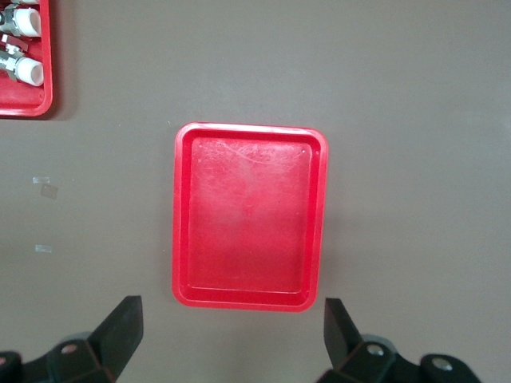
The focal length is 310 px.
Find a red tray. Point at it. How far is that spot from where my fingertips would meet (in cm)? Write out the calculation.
Where the fingertips would meet: pixel (237, 305), depth ≈ 16.4 cm
Red tray: pixel (249, 183), depth ≈ 56.7 cm
Ahead = object depth - fingertip depth = 56.7 - 16.4 = 40.3 cm
Right of the fingertips ≈ -0.4 cm
Down from the fingertips ≈ -7.7 cm
Straight-line distance = √(ahead² + right² + down²) = √(40.3² + (-0.4)² + (-7.7)²) = 41.0 cm
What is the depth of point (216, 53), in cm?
54.5
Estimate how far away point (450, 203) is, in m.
0.57
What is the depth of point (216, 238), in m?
0.58
